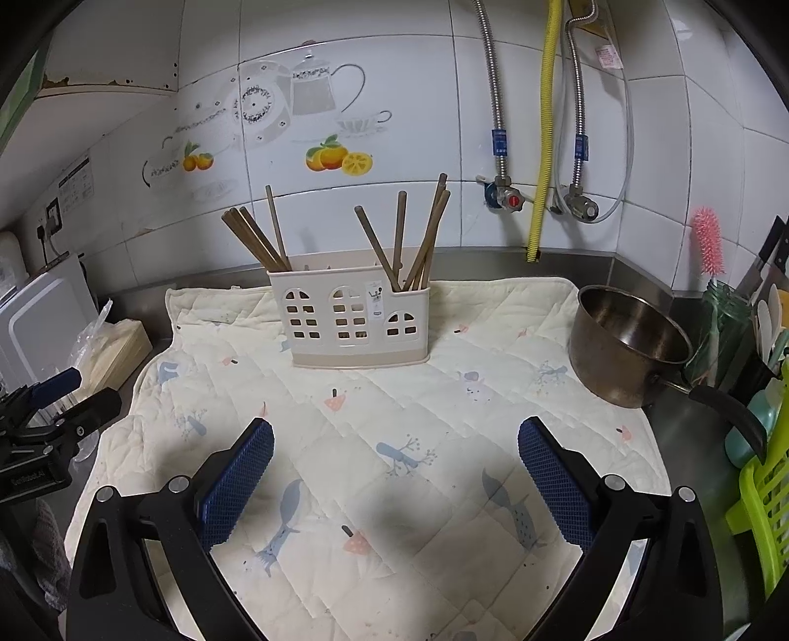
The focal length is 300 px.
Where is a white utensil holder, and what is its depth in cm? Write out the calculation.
Pixel: (343, 317)
Opposite edges: (281, 315), (428, 303)
Apparent size = √((428 - 281)² + (315 - 303)²) = 147 px
Actual size ≈ 18.6 cm
Distance = focal length · actual size / apparent size = 300 · 18.6 / 147 = 38.0 cm
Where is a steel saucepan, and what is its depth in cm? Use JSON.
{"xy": [626, 345], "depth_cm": 25.8}
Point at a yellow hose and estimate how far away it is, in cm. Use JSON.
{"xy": [532, 230], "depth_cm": 44.0}
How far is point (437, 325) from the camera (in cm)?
47.3
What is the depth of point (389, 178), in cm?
41.1
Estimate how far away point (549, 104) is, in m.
0.288
